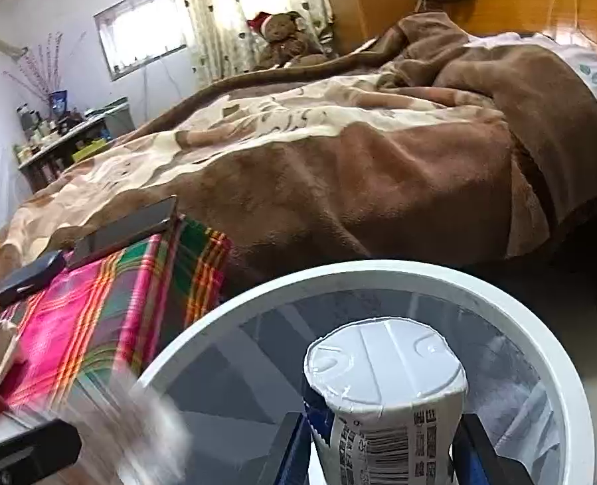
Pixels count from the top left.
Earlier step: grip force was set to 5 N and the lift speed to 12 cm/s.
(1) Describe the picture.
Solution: A gripper holds a white container with a barcode over a round, lined bin, in a bedroom with a blanket-covered bed behind it.
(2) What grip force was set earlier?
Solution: 5 N
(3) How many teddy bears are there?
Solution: One
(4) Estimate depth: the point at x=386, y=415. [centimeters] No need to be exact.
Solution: 8 centimeters
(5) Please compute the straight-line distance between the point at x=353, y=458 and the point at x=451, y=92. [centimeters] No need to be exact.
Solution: 83 centimeters
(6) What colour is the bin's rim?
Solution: The bin's rim is white.
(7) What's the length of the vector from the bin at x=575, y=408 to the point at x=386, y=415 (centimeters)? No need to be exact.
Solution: 10 centimeters
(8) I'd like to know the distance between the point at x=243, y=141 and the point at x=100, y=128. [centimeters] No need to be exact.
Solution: 186 centimeters
